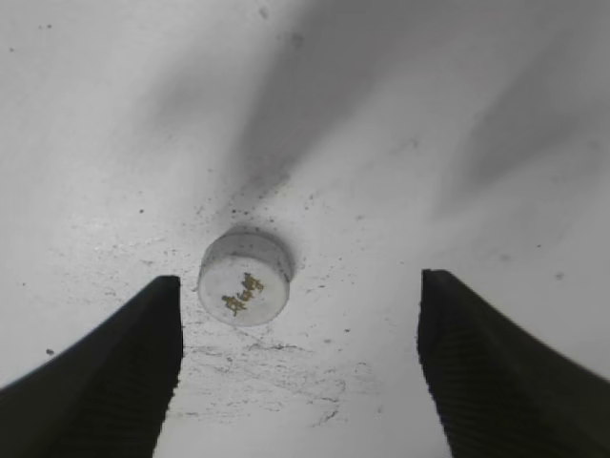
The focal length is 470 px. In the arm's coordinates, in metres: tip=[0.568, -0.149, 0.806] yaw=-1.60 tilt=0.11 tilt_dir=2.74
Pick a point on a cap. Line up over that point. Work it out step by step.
Cap: pixel (245, 279)
Where the gripper would land: (305, 241)
Gap right in the image: about -0.018 m
Gap up in the image: about -0.006 m
Image right, in the arm's axes = (cos(yaw), sin(yaw)) = (cos(-1.60), sin(-1.60)) = (-0.029, -1.000)
Image up, in the arm's axes = (-sin(yaw), cos(yaw)) = (1.000, -0.029)
Move = gap right * image right + gap up * image up = -0.018 * (-0.029, -1.000) + (-0.006) * (1.000, -0.029) = (-0.005, 0.018) m
Target = tip + move = (0.568, -0.149) + (-0.005, 0.018) = (0.563, -0.131) m
Length of the move = sqrt((-0.005)^2 + 0.018^2) = 0.019 m
Lined up before the move (within 0.02 m)? 0.019 < 0.02, so yes
